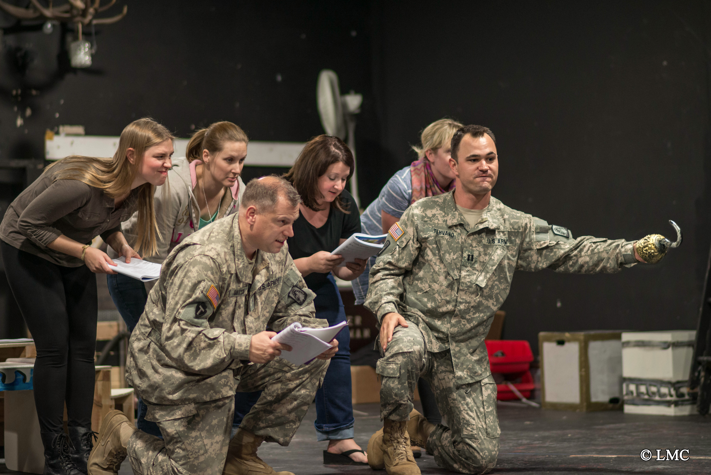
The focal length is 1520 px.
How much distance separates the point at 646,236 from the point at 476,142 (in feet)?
2.67

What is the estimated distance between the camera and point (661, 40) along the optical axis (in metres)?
9.73

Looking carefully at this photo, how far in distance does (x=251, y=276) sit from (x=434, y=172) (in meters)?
2.08

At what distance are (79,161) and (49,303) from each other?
0.51m

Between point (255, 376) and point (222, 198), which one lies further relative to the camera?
point (222, 198)

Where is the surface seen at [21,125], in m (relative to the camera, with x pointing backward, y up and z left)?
(-12.19, 0.90, 2.68)

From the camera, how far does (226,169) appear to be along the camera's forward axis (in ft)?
18.7

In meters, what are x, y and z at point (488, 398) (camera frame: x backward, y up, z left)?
(-5.50, -0.58, -0.48)

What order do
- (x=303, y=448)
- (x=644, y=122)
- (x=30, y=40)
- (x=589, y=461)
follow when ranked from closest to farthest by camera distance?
(x=589, y=461)
(x=303, y=448)
(x=644, y=122)
(x=30, y=40)

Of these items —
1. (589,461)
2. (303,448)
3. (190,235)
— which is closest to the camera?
(190,235)

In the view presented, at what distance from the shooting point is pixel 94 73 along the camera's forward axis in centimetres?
1269

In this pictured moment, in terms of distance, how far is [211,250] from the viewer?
4.46 metres

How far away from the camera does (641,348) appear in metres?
8.99

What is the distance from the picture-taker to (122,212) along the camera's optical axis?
548cm

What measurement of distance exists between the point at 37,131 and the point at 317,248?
22.3 feet

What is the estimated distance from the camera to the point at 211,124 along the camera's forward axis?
653cm

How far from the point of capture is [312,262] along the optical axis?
562cm

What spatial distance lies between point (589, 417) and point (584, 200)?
252cm

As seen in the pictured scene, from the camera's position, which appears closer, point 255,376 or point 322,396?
point 255,376

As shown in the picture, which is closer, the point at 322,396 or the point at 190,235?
the point at 190,235

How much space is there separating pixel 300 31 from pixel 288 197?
1009 centimetres

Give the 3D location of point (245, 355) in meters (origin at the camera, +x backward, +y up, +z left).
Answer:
(-4.29, -0.33, 0.31)

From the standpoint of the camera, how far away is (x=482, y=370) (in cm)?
551
